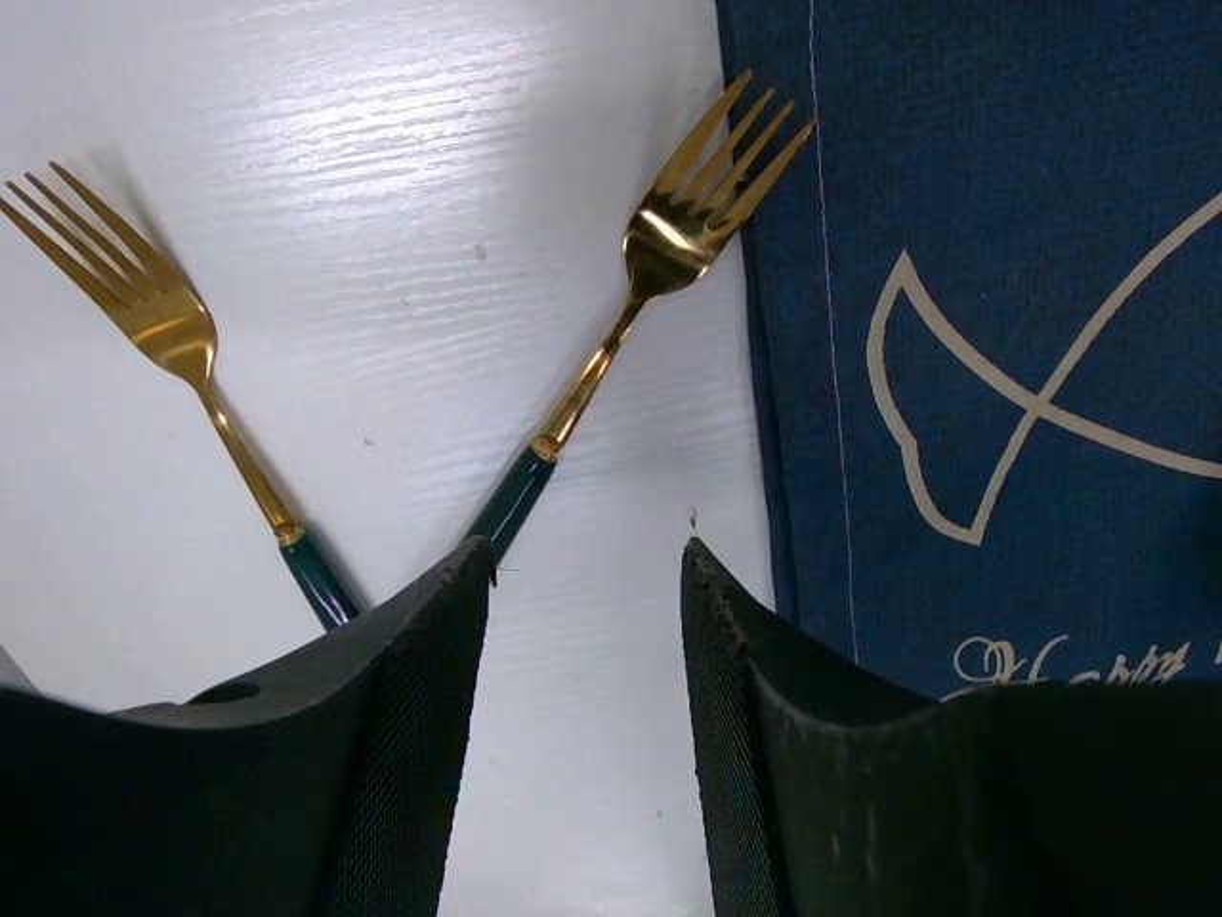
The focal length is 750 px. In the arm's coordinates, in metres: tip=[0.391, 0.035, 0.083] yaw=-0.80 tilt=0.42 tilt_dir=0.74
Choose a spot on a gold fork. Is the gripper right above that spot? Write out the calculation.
Gold fork: at (142, 291)
Going straight down, the gripper lands at: (587, 417)
Gap right in the image ≈ -0.114 m
Gap up in the image ≈ 0.036 m
Image right, in the arm's axes = (cos(yaw), sin(yaw)) = (cos(-0.80), sin(-0.80)) = (0.697, -0.717)
Image up, in the arm's axes = (-sin(yaw), cos(yaw)) = (0.717, 0.697)
Move = gap right × image right + gap up × image up = -0.114 × (0.697, -0.717) + 0.036 × (0.717, 0.697) = (-0.054, 0.107) m
New position = tip + move = (0.391, 0.035) + (-0.054, 0.107) = (0.337, 0.142) m
Length of the move = √((-0.054)² + 0.107²) = 0.120 m
Lined up (within 0.02 m)? 0.120 ≥ 0.02, so no
